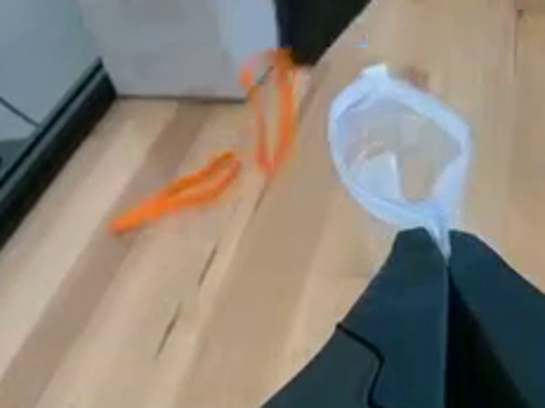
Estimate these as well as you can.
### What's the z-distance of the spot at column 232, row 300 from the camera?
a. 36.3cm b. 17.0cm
a

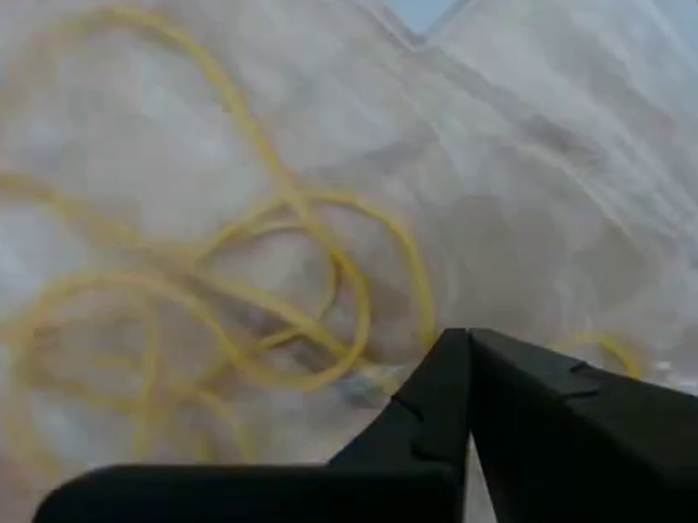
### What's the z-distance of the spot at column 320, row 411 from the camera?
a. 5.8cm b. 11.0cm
b

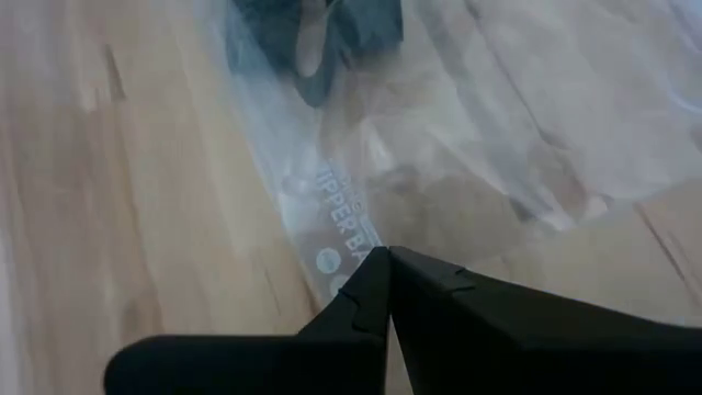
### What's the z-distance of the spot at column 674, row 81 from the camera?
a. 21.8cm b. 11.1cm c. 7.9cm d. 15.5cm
b

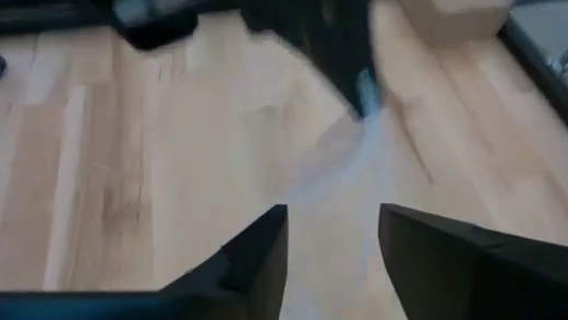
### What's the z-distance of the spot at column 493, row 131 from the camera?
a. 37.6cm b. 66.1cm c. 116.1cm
a

